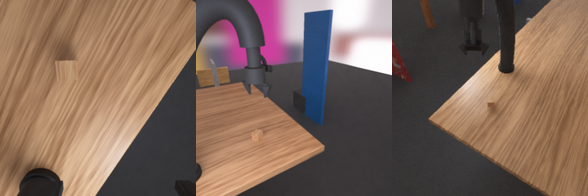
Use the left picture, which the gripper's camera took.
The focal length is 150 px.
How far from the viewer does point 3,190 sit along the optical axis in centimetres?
35.0

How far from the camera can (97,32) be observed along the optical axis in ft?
0.915

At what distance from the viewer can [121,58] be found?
0.947 feet

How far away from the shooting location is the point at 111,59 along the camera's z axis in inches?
11.38

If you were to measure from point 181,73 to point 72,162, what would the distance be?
100.6 cm

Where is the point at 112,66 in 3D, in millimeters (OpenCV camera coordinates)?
(28, -60, 291)

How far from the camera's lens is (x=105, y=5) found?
270mm

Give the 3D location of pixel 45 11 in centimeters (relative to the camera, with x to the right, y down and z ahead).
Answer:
(-9.3, -15.4, 27.2)

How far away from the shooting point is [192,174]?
1217 millimetres

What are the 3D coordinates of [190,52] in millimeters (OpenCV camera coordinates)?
(172, -86, 286)

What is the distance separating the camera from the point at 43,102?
0.306 meters

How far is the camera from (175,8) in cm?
27.1

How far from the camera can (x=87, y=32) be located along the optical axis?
0.915 ft
